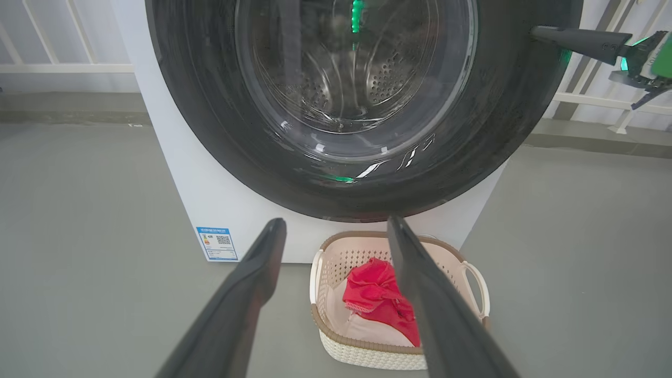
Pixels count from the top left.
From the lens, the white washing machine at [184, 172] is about 0.443m away.
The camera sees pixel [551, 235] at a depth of 0.716m.
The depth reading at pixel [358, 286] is 0.377m.
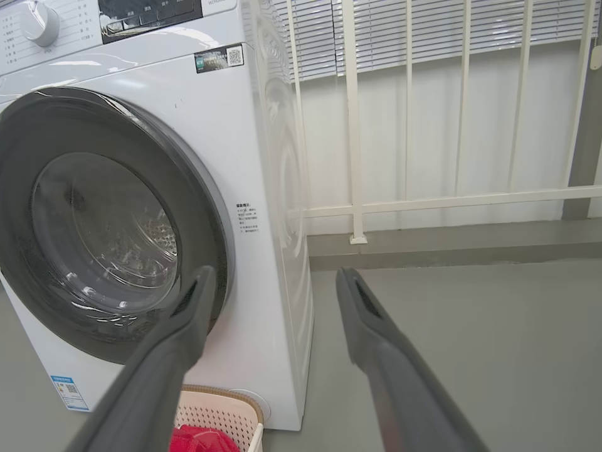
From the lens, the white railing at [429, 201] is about 1.251m away.
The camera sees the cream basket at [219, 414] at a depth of 0.562m.
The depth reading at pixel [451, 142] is 1.246m.
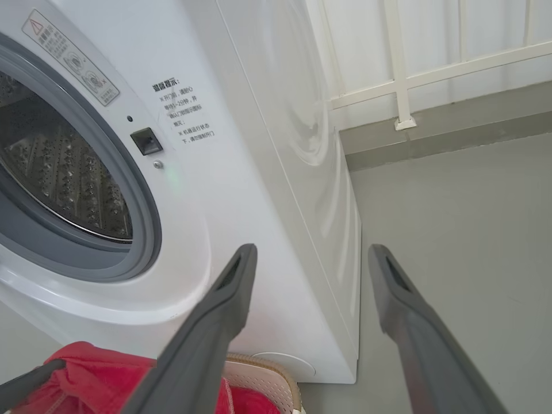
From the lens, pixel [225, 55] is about 0.207m away.
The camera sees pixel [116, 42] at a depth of 0.193m.
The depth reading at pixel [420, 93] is 0.984m.
